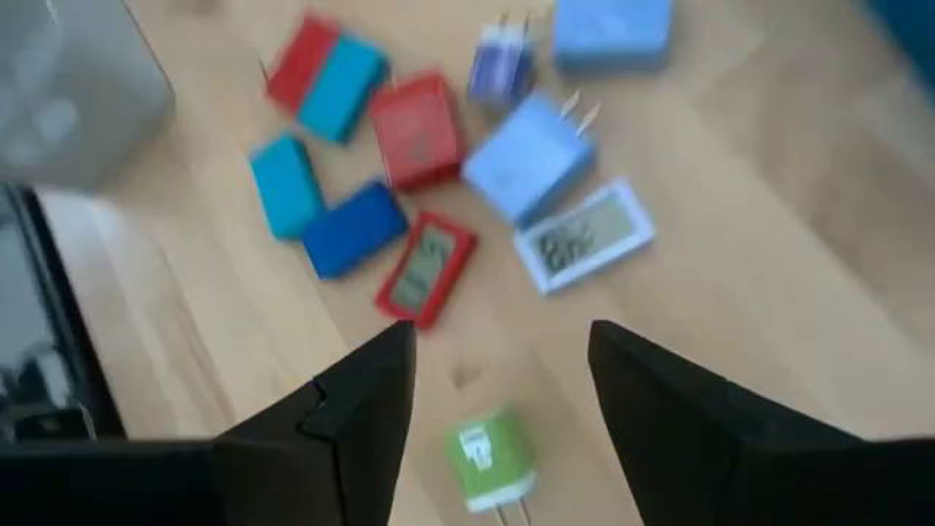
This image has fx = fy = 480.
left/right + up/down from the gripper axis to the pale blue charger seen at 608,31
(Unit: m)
Move the gripper 0.060 m right and 0.079 m up.
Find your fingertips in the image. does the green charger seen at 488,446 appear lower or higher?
The green charger seen at 488,446 is lower in the image.
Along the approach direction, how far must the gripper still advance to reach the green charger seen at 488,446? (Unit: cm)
8.2 cm more.
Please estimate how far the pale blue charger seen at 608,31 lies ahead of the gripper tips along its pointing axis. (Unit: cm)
Something like 16.2 cm.
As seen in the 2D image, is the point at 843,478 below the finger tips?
Yes.
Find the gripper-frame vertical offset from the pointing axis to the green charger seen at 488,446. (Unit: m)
In gripper coordinates, the vertical correction needed to align with the green charger seen at 488,446 is 0.105 m down.
